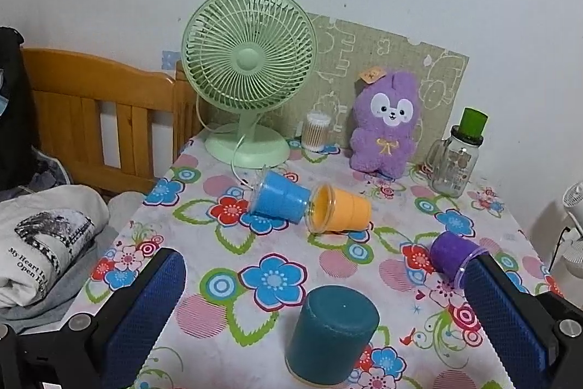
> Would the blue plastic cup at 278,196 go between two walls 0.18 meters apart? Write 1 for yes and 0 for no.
1
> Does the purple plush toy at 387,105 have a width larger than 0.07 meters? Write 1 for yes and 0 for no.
1
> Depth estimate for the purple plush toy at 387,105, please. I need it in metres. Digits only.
0.680
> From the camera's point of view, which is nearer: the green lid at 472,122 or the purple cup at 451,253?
purple cup
